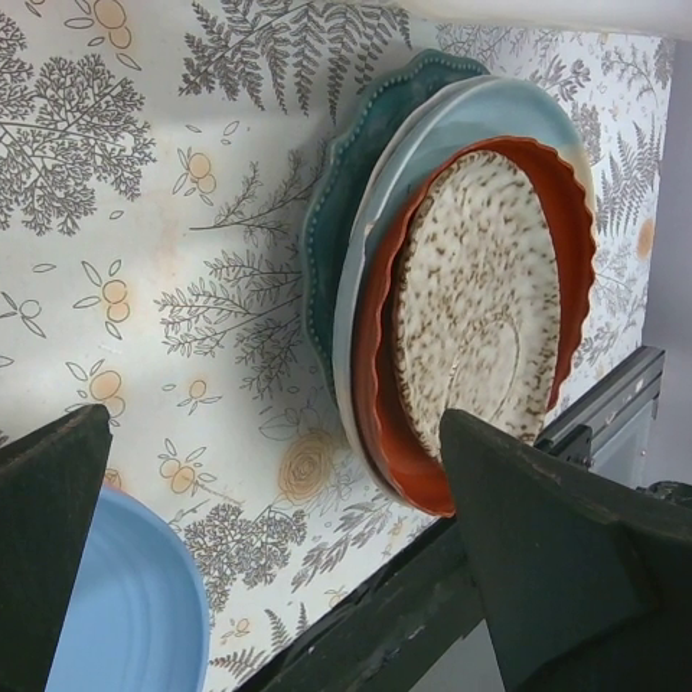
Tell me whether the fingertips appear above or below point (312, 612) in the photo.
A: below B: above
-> B
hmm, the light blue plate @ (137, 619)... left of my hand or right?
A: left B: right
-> A
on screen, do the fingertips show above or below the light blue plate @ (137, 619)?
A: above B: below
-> A
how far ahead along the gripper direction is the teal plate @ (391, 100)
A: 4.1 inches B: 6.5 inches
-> B
